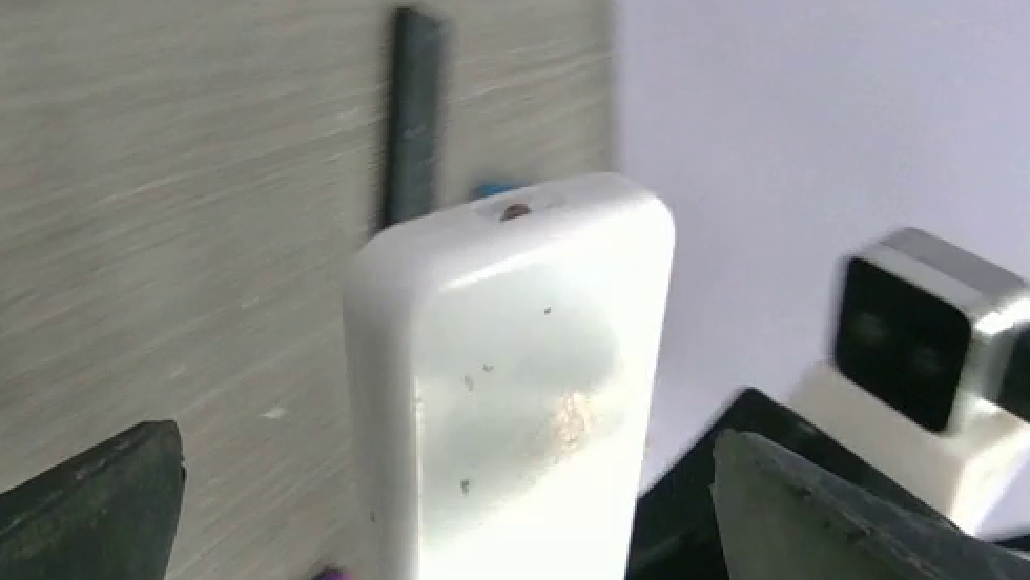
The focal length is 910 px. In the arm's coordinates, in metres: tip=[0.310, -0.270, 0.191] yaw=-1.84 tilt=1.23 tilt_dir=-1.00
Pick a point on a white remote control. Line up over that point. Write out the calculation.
White remote control: at (501, 291)
Where the gripper would land: (441, 435)
Gap right in the image ≈ -0.014 m (measured parallel to the ground, though from here the point appears right of the landing spot)
Gap up in the image ≈ 0.025 m
Image right, in the arm's axes = (cos(yaw), sin(yaw)) = (cos(-1.84), sin(-1.84)) = (-0.266, -0.964)
Image up, in the arm's axes = (-sin(yaw), cos(yaw)) = (0.964, -0.266)
Move = gap right × image right + gap up × image up = -0.014 × (-0.266, -0.964) + 0.025 × (0.964, -0.266) = (0.028, 0.007) m
Target = tip + move = (0.310, -0.270) + (0.028, 0.007) = (0.338, -0.263) m
Length of the move = √(0.028² + 0.007²) = 0.029 m
Lined up before moving (within 0.02 m)? 0.029 ≥ 0.02, so no
